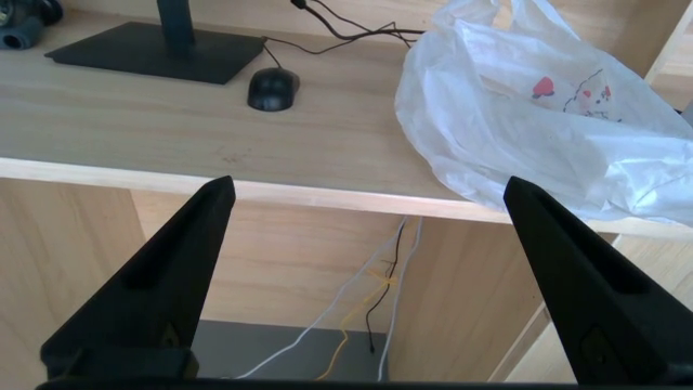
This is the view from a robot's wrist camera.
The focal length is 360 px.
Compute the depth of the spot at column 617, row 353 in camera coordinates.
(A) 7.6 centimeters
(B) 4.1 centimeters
(A) 7.6 centimeters
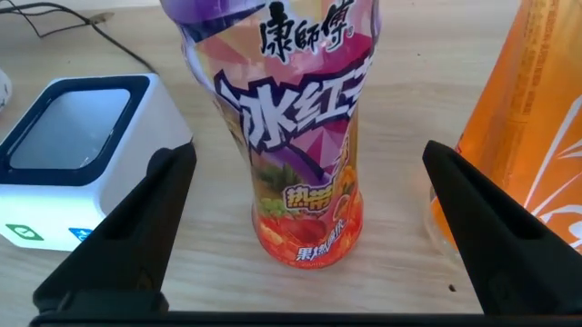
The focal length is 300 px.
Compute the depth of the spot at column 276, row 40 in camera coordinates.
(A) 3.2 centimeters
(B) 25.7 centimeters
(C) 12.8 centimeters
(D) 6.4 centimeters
(D) 6.4 centimeters
